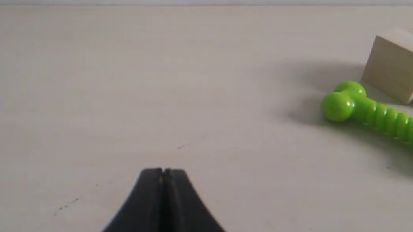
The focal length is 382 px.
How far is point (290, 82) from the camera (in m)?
0.467
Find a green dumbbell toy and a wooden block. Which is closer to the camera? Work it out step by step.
Green dumbbell toy: pixel (371, 112), depth ≈ 38.4 cm
Wooden block: pixel (392, 65), depth ≈ 42.6 cm
Depths: 38.4 < 42.6
Closer to the camera: green dumbbell toy
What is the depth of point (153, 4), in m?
0.669
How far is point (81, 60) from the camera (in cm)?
52.5
